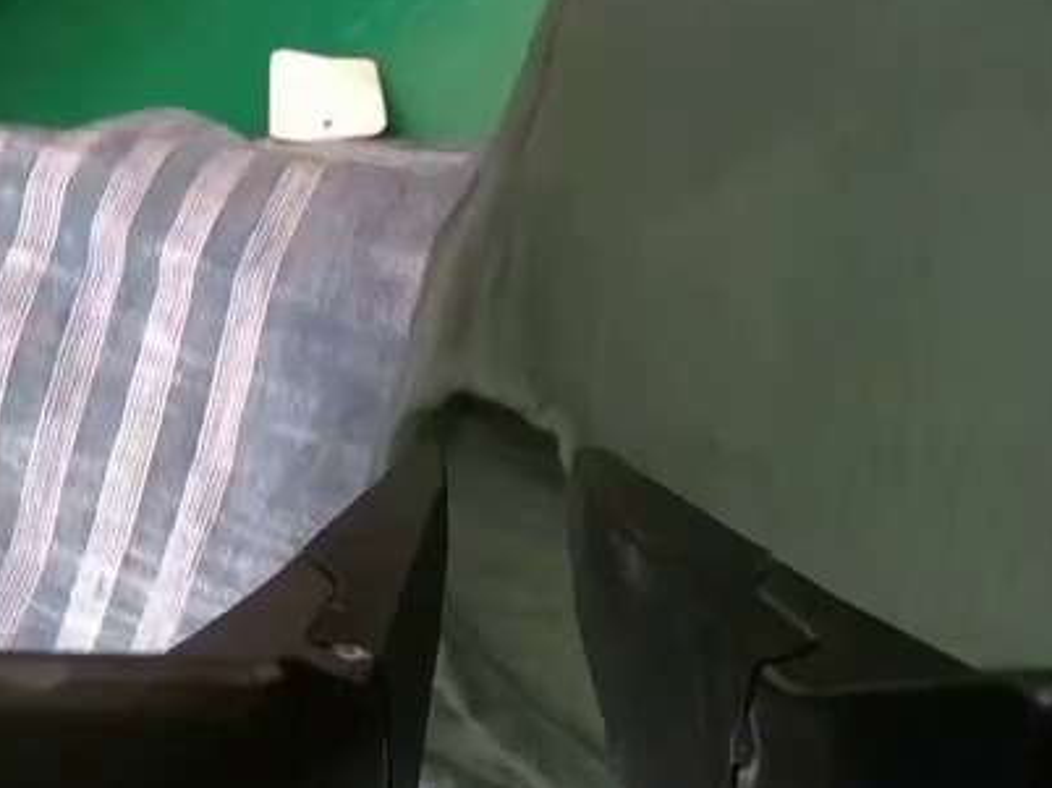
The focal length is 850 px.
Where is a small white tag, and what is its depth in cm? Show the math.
Pixel: (323, 90)
Endpoints: (270, 95), (380, 95)
Size in the image = 380 - 270 = 110 px
Real size ≈ 3.8 cm
Depth = focal length × real size / size in the image = 850 × 3.8 / 110 = 29.4 cm
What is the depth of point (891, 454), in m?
0.190
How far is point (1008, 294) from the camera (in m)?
0.196
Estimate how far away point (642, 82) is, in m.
0.204
